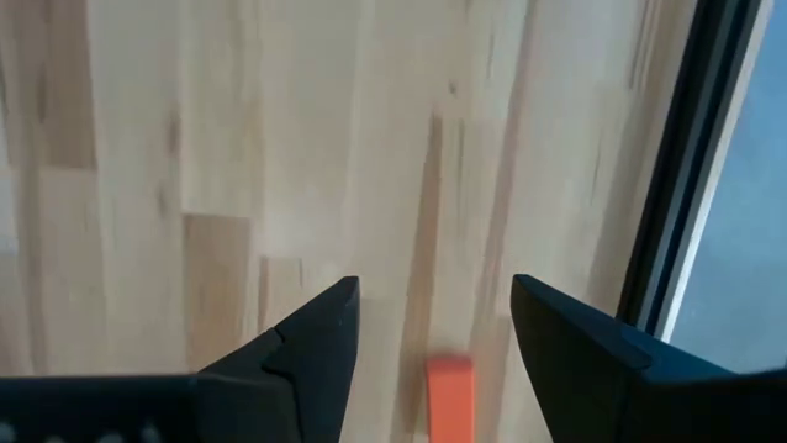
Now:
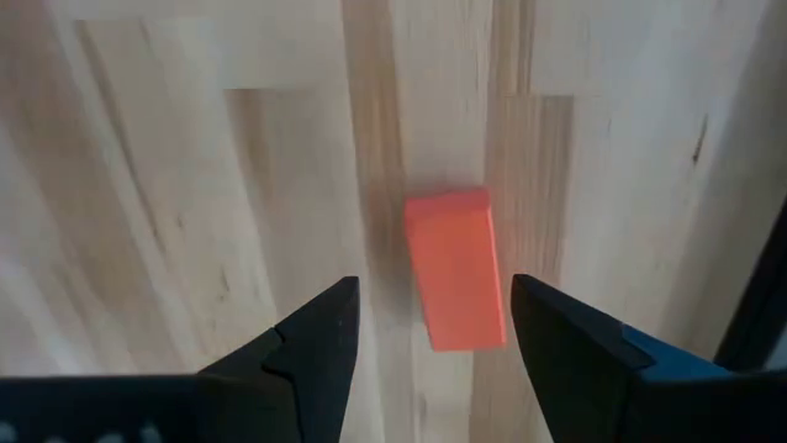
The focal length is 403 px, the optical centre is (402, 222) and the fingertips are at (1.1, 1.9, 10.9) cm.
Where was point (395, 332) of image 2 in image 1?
[403, 439]
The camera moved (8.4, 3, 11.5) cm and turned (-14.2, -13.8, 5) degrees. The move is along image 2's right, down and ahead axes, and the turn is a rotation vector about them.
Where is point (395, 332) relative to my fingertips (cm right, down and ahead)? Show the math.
Same point in image 1: (403, 439)
Lens distortion: small
Without the rotation = (403, 439) rotated by (14.2, 13.8, -5) degrees = (511, 323)
Disparity in x = 511 - 395 = 116 px
Pixels from centre = 511 - 402 = 109 px
Depth = (focal length * move right - pixels from centre * move ahead) / disparity = (403 * 8.4 - 109 * 11.5) / 116 = (3385.2 - 1253.5) / 116 = 2131.7 / 116 = 18.4 cm
Right of the camera = (x - centre x) * depth / focal length = (395 - 402) * 18.4 / 403 = -0.3 cm
Down from the camera = (y - centre y) * depth / focal length = (332 - 222) * 18.4 / 403 = 5.0 cm
From the fingertips = (right, down, depth) - fingertips = (-0.3, 5.0, 18.4) - (1.1, 1.9, 10.9) = (-1.4, 3.1, 7.5) cm
Would closing now pinch that exact spot? no
